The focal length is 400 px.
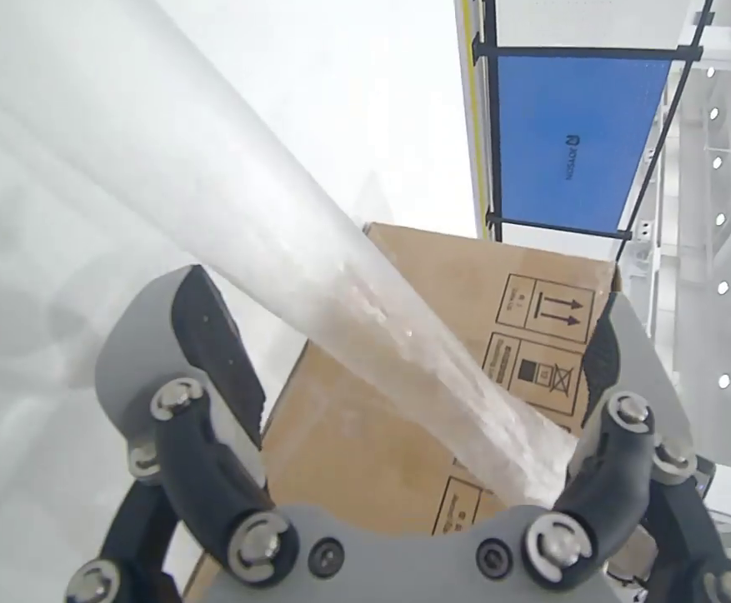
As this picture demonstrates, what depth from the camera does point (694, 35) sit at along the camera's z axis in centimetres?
157.0

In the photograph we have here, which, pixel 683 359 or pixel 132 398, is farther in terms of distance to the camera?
pixel 683 359

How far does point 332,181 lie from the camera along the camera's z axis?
0.24 metres

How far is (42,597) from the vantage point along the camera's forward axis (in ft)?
0.47

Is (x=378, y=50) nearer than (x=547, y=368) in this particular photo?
No

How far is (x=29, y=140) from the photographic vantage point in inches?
4.37

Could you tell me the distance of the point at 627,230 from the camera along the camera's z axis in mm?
2702

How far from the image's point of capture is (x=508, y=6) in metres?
1.86

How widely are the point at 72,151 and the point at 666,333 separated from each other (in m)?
6.79

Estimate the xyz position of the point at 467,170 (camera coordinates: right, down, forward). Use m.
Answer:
(0.122, -0.158, 0.462)

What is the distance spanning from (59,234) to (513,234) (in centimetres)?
347.4

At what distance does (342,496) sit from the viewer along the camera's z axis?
20.1 cm

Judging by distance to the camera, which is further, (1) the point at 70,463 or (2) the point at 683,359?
(2) the point at 683,359

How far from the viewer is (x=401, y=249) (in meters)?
0.26

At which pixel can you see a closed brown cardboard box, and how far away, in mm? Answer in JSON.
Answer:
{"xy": [368, 438], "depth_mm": 210}

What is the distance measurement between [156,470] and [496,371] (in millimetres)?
165

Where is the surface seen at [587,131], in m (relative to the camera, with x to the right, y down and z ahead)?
(1.341, -1.037, 2.216)

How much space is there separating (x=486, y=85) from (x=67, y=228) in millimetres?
2663
